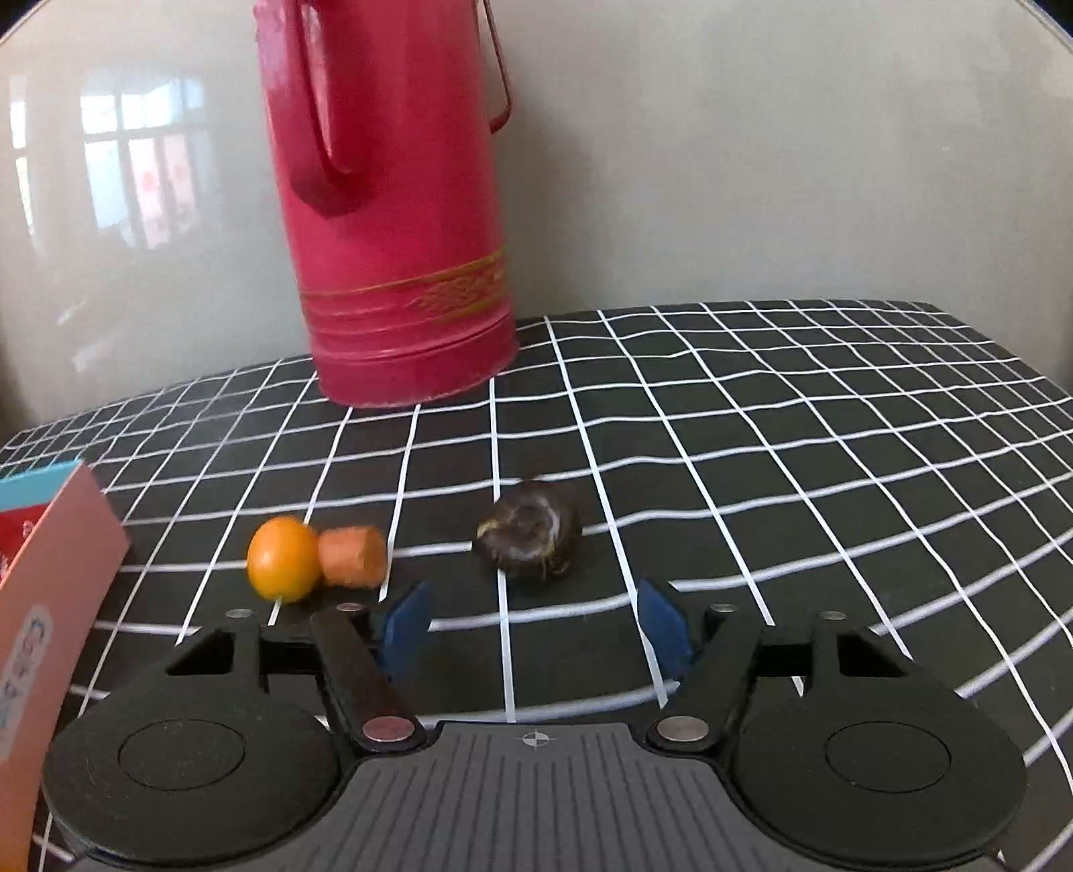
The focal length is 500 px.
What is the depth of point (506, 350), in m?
0.337
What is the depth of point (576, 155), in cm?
35.9
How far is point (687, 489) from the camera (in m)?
0.221
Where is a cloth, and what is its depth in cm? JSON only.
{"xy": [770, 469], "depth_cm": 22.7}
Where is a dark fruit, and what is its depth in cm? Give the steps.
Pixel: (530, 538)
Edge pixels: (503, 571), (565, 492)
Apparent span = √((565 - 503)² + (571 - 492)²) = 100 px
Real span ≈ 3.7 cm
Depth = focal length · real span / apparent span = 500 · 3.7 / 100 = 18.5 cm
